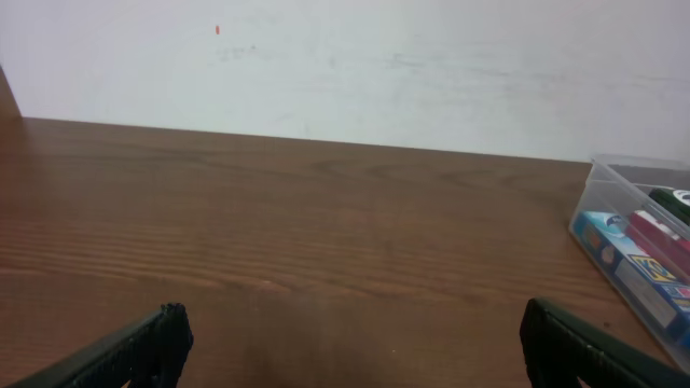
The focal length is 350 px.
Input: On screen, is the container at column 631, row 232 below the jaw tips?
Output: No.
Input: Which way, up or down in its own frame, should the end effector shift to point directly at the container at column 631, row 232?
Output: For pointing at the container at column 631, row 232, the required vertical shift in gripper coordinates is down.
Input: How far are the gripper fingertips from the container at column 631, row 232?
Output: Straight-line range from the fingertips to the container at column 631, row 232: 14.5 inches.
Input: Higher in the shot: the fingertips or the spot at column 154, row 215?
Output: The spot at column 154, row 215 is higher in the shot.
